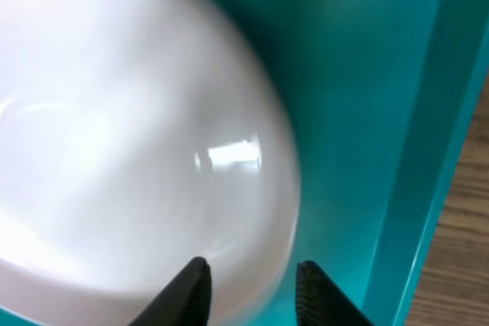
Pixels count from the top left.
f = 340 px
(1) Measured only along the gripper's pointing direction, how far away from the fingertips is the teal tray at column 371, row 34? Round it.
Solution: roughly 0.07 m
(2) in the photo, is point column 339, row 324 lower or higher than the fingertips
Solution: lower
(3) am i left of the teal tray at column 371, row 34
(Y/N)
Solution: Y
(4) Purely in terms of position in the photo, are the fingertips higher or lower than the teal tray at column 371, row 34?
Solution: lower
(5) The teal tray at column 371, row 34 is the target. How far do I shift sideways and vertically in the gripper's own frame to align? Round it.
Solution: right: 0.04 m / up: 0.06 m
